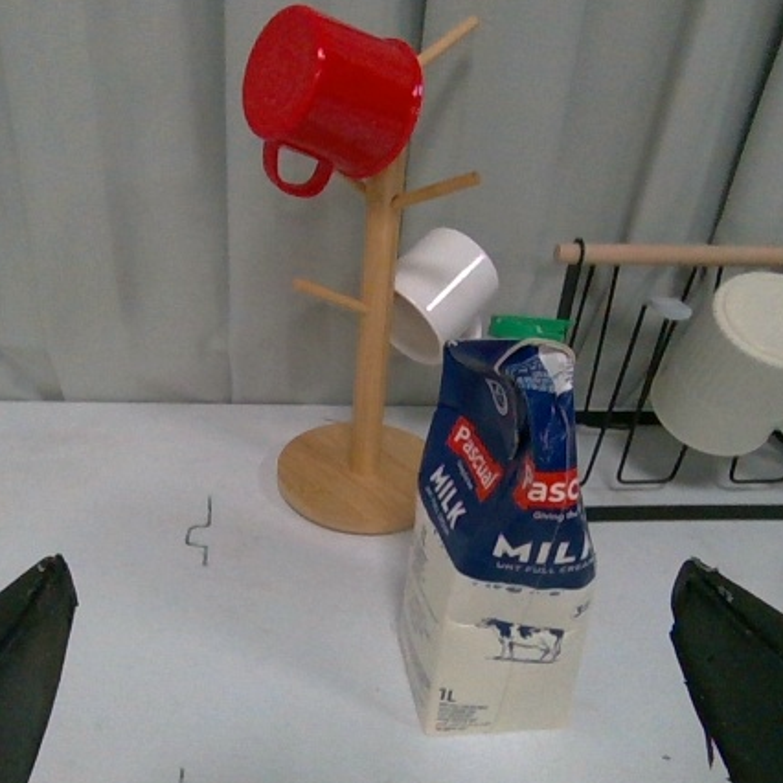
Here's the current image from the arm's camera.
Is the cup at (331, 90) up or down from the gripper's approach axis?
up
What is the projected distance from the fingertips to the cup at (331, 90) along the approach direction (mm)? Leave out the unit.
294
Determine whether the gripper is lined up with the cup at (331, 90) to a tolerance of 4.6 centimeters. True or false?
true
